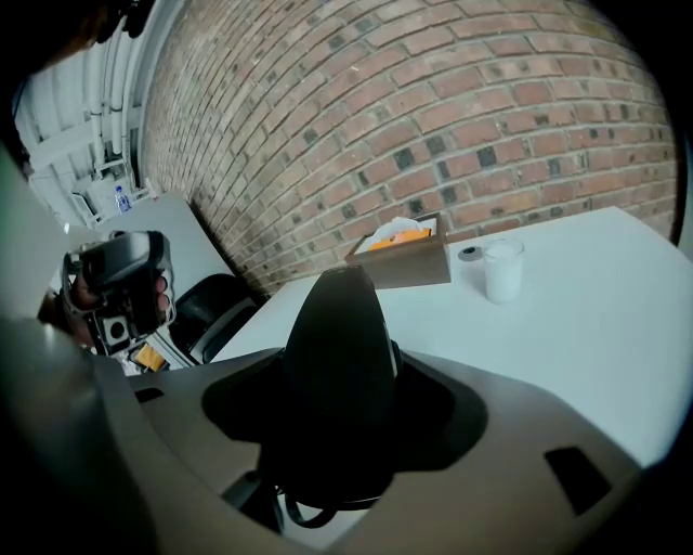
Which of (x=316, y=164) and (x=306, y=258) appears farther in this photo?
(x=306, y=258)

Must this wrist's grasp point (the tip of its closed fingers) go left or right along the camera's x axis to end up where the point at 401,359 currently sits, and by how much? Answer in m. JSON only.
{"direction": "right", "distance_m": 0.040}

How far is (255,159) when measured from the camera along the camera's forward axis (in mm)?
451

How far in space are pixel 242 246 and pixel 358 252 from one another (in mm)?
695

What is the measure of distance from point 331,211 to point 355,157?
0.17 m

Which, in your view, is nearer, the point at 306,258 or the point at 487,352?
the point at 487,352

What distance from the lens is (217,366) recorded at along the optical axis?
65 mm

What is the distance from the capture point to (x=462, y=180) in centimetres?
29.6

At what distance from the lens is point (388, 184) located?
373 millimetres

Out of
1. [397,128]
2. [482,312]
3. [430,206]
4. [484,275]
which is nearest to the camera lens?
[482,312]

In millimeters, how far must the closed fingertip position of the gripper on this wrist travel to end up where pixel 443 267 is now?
246

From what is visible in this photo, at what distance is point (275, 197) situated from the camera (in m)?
0.52

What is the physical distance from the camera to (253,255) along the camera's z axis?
2.520 feet

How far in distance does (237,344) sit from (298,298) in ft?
0.88

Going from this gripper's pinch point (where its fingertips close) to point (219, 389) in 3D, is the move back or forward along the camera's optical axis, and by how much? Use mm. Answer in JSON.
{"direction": "back", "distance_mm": 58}

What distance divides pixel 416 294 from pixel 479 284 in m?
0.11

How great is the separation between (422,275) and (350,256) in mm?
153

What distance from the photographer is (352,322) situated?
0.328ft

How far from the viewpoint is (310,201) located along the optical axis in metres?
0.48

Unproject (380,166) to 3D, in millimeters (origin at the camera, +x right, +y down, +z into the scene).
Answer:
(86, -259, 352)

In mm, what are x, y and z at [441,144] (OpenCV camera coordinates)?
(210, -280, 272)

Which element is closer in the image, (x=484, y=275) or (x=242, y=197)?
(x=484, y=275)

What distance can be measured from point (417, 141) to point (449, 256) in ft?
0.88

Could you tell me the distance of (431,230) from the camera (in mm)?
305

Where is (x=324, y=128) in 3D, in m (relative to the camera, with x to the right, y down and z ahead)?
(-0.053, -0.369, 0.335)

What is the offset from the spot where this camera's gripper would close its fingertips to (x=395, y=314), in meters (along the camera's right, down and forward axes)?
(0.098, 0.023, 0.176)

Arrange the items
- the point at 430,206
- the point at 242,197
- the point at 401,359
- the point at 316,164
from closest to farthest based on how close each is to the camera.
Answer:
the point at 401,359
the point at 430,206
the point at 316,164
the point at 242,197
